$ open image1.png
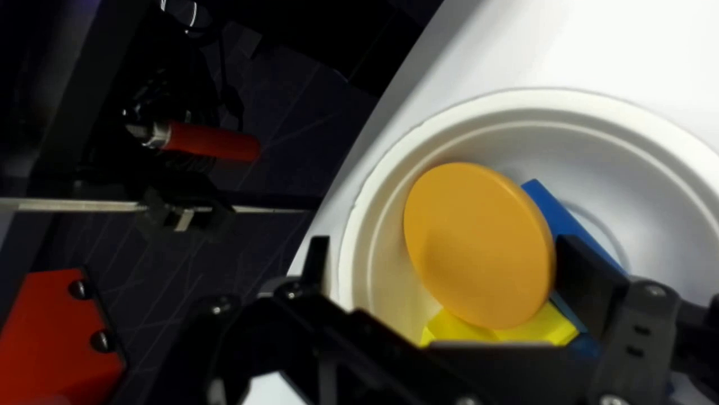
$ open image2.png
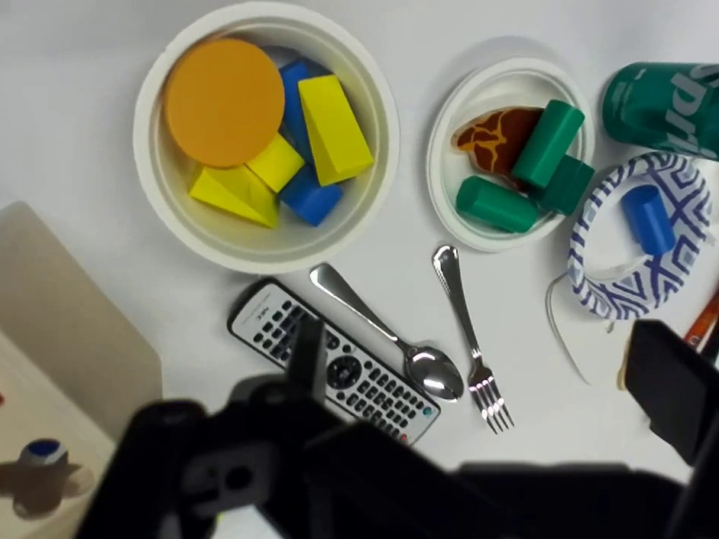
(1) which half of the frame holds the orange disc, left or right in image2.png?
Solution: left
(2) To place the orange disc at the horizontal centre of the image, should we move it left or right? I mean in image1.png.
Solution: left
